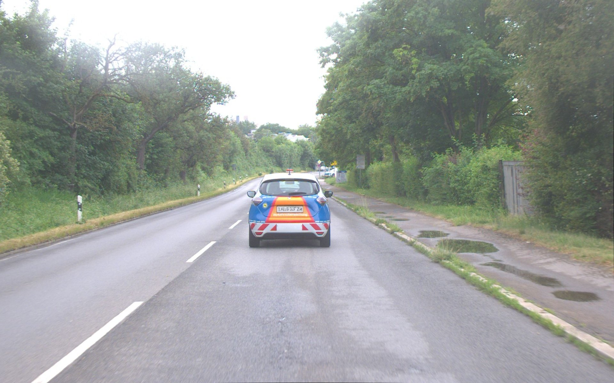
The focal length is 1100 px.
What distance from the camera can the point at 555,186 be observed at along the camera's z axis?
79.4ft

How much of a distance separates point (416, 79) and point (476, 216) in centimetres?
1396

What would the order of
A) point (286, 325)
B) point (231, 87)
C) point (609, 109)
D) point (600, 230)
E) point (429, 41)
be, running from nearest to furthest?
1. point (286, 325)
2. point (609, 109)
3. point (600, 230)
4. point (429, 41)
5. point (231, 87)

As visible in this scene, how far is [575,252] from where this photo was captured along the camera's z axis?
1939cm

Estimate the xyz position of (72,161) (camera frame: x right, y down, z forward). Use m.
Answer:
(-10.55, -1.17, 49.65)

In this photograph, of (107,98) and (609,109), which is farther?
(107,98)

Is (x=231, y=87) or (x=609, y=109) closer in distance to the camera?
(x=609, y=109)

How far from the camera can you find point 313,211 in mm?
21687

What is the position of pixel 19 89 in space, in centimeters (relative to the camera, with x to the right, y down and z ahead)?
(-1263, -433, 4857)

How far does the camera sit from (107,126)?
53.2 metres

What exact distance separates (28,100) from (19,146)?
977 cm

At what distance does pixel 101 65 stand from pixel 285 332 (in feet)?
129

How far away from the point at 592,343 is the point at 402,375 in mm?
2169

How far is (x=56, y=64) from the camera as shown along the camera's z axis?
49.7 meters

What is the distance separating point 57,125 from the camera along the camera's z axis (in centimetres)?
4939

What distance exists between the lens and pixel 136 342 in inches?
403

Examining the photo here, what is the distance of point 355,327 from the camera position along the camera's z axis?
447 inches

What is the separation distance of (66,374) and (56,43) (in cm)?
4239

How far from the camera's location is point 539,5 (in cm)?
2359

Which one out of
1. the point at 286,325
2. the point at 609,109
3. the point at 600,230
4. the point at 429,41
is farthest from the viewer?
the point at 429,41

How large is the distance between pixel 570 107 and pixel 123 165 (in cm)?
4123

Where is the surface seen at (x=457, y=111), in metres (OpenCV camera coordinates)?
(6.85, -3.42, 49.28)

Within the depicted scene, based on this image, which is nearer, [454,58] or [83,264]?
[83,264]
